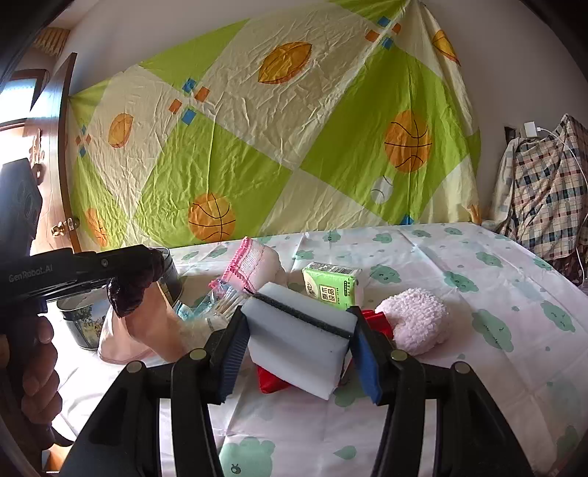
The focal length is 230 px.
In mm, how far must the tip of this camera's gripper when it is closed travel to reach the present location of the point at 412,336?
103

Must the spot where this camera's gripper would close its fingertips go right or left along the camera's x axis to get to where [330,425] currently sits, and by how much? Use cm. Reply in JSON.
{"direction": "right", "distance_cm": 2.2}

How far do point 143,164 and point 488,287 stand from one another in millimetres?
851

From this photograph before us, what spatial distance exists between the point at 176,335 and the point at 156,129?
61.4 centimetres

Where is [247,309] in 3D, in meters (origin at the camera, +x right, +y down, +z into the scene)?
(-0.025, 0.029, 0.111)

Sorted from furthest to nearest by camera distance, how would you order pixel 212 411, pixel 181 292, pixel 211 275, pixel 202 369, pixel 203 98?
1. pixel 203 98
2. pixel 211 275
3. pixel 181 292
4. pixel 212 411
5. pixel 202 369

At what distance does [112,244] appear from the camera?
65.9cm

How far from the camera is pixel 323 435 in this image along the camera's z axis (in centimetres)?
11.5

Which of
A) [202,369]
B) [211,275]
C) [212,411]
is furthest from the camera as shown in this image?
[211,275]

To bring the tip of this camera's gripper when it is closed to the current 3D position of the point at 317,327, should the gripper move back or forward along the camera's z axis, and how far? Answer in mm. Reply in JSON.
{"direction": "back", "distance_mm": 31}

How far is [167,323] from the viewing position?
6.90 inches

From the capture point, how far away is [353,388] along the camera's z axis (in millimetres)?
150

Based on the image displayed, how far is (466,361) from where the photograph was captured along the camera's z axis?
0.137 m

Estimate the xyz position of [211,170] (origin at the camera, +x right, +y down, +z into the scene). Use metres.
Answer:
(-0.219, -0.212, 0.528)

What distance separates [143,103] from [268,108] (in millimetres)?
421

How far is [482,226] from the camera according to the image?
0.450 meters

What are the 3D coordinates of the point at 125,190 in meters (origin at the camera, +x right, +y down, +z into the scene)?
(-0.568, -0.205, 0.568)

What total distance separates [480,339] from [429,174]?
46.4cm

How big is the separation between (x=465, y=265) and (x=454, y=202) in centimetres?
28.1

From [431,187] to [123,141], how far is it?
36.80 inches

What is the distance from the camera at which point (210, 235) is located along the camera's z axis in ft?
2.006

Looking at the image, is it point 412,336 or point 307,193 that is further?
point 307,193

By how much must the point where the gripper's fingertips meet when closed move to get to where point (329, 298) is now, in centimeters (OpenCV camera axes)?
(3.6, 1.6, 12.4)

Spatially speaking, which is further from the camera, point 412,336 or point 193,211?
point 193,211

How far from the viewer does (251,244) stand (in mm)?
297

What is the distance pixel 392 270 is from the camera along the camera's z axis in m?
0.329

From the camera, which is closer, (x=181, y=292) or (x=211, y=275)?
(x=181, y=292)
